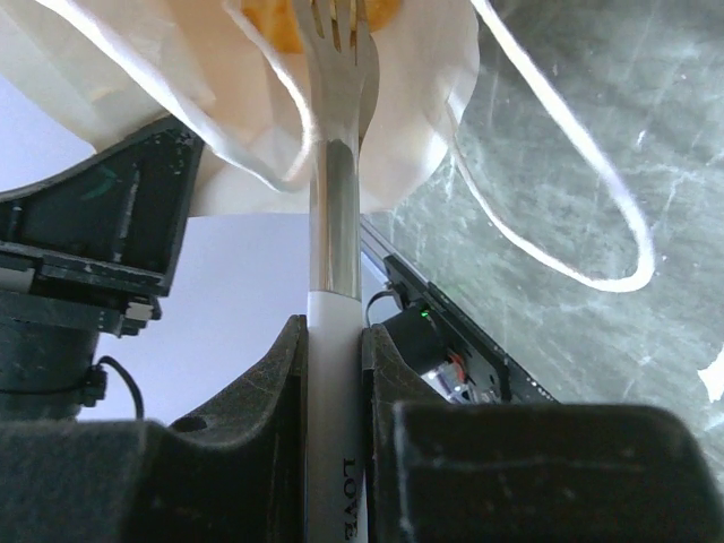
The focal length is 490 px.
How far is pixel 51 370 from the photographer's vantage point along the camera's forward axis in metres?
0.203

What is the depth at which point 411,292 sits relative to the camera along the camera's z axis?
503 millimetres

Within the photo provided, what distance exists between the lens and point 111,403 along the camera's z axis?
2.150 ft

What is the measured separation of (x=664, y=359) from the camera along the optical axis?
22.0cm

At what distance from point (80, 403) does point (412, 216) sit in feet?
0.958

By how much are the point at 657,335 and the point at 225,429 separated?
8.29 inches

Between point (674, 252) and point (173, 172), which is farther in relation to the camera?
point (173, 172)

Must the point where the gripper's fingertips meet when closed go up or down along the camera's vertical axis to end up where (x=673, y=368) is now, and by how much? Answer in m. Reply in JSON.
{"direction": "down", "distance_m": 0.025}

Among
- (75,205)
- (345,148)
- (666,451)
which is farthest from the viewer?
(75,205)

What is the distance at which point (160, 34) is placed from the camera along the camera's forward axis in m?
0.155

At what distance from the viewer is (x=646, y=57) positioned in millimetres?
162

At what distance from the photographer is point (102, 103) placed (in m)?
0.194

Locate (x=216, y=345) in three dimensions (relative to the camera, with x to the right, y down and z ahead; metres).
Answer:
(-0.215, 0.109, 0.726)

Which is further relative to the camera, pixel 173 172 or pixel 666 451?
pixel 173 172

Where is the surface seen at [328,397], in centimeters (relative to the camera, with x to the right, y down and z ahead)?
(-0.8, 2.9, 11.3)

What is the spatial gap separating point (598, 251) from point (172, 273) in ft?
0.641

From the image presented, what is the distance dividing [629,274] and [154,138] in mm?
219

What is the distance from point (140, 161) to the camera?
0.215 metres

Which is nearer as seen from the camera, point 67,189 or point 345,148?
point 345,148

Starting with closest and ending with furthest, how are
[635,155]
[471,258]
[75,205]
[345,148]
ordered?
[345,148], [635,155], [75,205], [471,258]

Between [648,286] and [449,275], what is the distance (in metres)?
0.210

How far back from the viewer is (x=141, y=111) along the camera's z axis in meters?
0.209

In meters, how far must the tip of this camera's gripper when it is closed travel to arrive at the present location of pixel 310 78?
0.075

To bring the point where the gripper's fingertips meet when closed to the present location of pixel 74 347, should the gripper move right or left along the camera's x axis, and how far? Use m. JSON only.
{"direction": "left", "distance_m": 0.118}

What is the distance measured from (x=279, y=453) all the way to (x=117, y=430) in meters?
0.044

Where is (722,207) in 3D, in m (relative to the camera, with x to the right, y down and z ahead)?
(0.121, -0.021, 0.162)

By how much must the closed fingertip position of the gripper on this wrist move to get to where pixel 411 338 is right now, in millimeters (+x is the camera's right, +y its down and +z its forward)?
(50, 43, 298)
